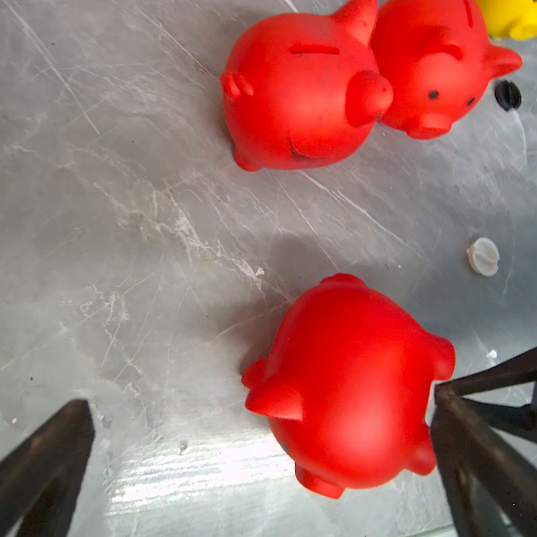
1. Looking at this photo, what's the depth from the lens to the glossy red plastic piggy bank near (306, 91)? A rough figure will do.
Roughly 0.22 m.
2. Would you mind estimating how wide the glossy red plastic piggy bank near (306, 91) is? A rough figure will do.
0.10 m
